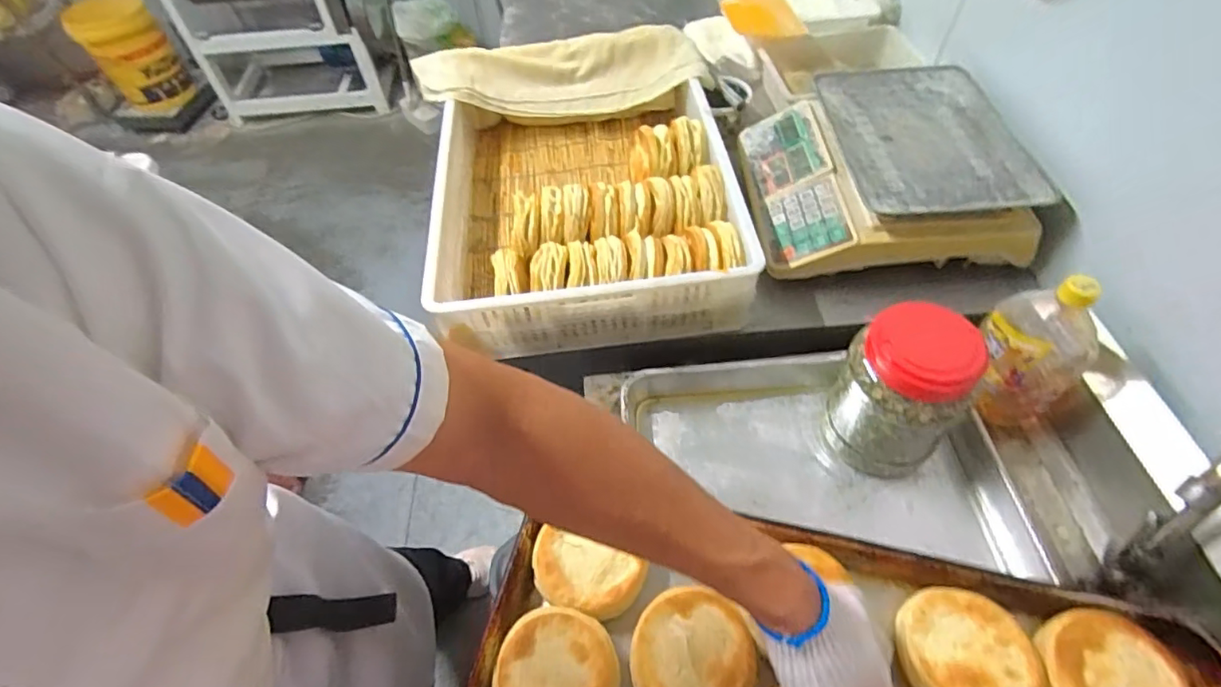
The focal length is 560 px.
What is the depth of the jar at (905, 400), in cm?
59.0
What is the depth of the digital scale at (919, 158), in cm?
82.3
